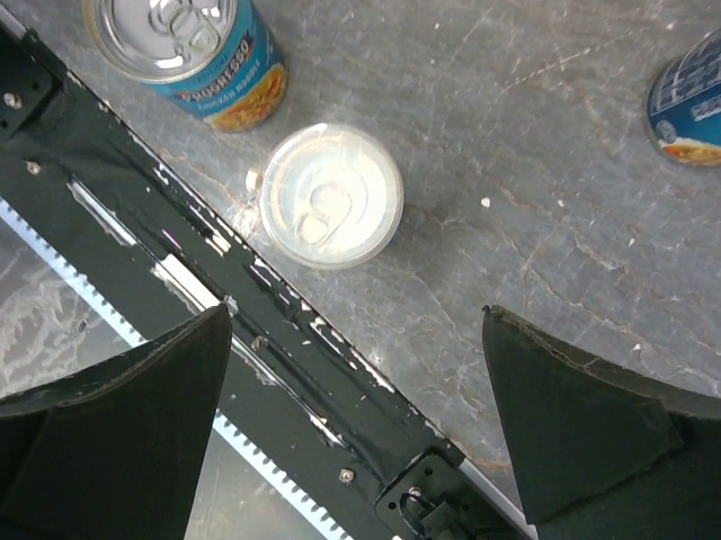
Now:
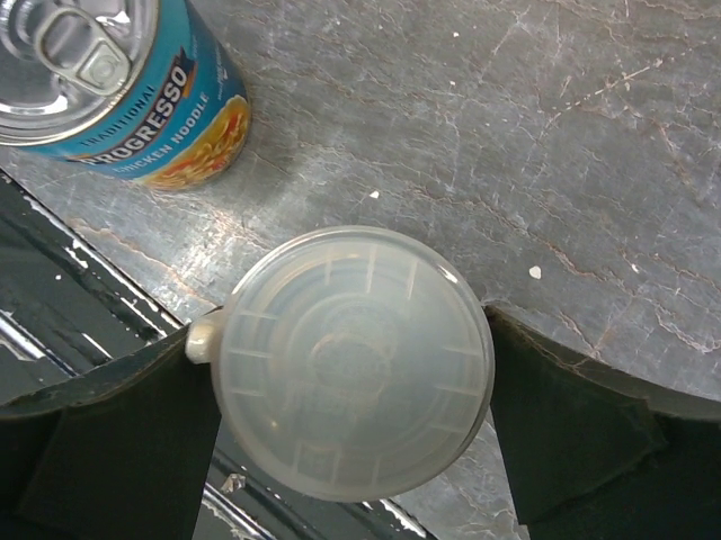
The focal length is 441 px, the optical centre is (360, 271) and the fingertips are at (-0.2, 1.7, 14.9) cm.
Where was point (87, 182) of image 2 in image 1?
[171, 124]
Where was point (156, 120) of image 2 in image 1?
[228, 73]
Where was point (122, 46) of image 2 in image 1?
[214, 27]
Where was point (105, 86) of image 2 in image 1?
[204, 50]
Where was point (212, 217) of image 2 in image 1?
[256, 151]
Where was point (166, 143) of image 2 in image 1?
[232, 90]
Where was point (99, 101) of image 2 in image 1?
[199, 59]
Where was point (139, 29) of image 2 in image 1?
[225, 17]
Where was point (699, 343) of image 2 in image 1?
[606, 262]
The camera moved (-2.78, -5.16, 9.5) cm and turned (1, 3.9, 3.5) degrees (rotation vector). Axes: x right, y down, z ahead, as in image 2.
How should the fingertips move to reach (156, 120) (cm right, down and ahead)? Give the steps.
Match in image 1: (228, 73)
Lens distortion: small
Without the rotation = (228, 73) rotated by (-1, -3.9, -3.5) degrees = (184, 87)
Shift in y = 87 - 120 = -33 px
Pixels from centre = 87 - 271 = -184 px
Depth = (focal length * move down - pixels from centre * move ahead) / shift = (441 * (-5.16) - (-184) * 9.5) / (-33) = (-2275.56 - (-1748)) / (-33) = -527.56 / (-33) = 16.0 cm
Right of the camera = (x - centre x) * depth / focal length = (156 - 360) * 16.0 / 441 = -7.4 cm
Down from the camera = (y - centre y) * depth / focal length = (120 - 271) * 16.0 / 441 = -5.5 cm
Offset = (right, down, depth) - fingertips = (-7.4, -5.5, 16.0) - (-0.2, 1.7, 14.9) = (-7.2, -7.2, 1.1) cm
Is that point where the fingertips would close? no
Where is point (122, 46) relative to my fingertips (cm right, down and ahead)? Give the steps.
Match in image 1: (214, 27)
Lens distortion: small
Without the rotation = (214, 27) rotated by (-1, -3.9, -3.5) degrees = (167, 41)
Shift in x = 167 - 122 = 45 px
Pixels from centre = 167 - 360 = -193 px
Depth = (focal length * move right - pixels from centre * move ahead) / shift = (441 * (-2.78) - (-193) * 9.5) / 45 = (-1225.98 - (-1833.5)) / 45 = 607.52 / 45 = 13.5 cm
Right of the camera ≈ -7.4 cm
Down from the camera ≈ -7.0 cm
Offset = (right, down, depth) - fingertips = (-7.4, -7.0, 13.5) - (-0.2, 1.7, 14.9) = (-7.2, -8.7, -1.4) cm
Is that point where the fingertips would close? no
